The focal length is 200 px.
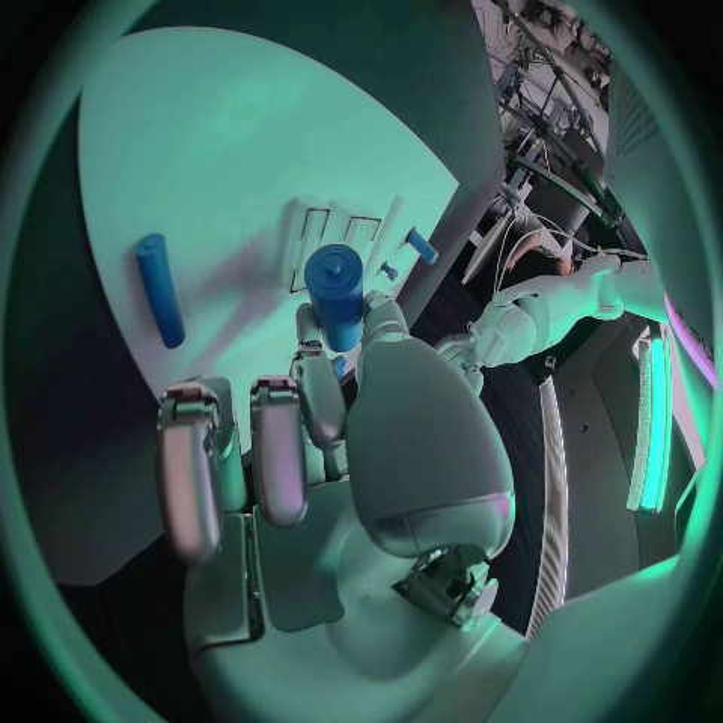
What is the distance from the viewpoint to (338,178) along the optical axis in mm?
118

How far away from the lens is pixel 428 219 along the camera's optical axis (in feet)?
0.84

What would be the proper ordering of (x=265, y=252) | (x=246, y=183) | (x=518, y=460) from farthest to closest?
1. (x=518, y=460)
2. (x=265, y=252)
3. (x=246, y=183)

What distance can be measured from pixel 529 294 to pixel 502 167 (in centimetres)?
30.1

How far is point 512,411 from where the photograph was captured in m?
1.53

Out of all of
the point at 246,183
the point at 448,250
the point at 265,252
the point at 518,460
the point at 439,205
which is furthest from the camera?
the point at 518,460

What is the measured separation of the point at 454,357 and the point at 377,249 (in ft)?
0.82

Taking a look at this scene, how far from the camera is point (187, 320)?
0.10 m

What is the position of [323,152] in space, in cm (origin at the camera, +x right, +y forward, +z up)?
(-2.0, 9.7, 10.0)

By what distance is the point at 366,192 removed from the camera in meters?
0.14

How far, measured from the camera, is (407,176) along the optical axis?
164 millimetres

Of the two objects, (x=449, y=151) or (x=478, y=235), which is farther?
(x=478, y=235)

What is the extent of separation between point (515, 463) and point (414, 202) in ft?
5.67

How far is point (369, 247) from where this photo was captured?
199 mm

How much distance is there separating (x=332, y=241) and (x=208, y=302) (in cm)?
8.9

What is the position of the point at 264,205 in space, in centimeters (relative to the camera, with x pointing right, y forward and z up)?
(-5.2, 9.5, 7.0)

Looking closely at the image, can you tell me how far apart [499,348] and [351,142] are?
1.013ft

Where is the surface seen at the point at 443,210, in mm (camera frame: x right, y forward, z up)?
(141, 276, 194)

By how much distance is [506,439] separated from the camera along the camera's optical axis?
1.29 meters

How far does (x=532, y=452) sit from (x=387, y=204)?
2161mm

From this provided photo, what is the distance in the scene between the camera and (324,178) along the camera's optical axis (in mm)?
111

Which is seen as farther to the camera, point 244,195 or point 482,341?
point 482,341
